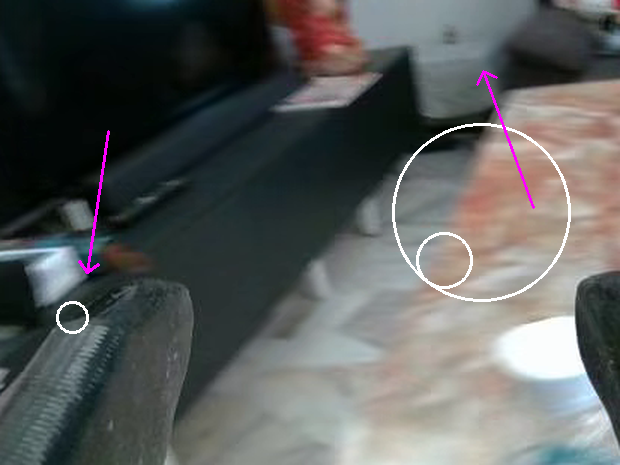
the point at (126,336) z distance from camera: 3in.
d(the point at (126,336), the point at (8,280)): 36in.
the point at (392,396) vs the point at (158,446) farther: The point at (392,396).
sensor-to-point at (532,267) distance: 18in.
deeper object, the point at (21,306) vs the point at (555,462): The point at (21,306).
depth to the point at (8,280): 35in.
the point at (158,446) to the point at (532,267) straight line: 17in.
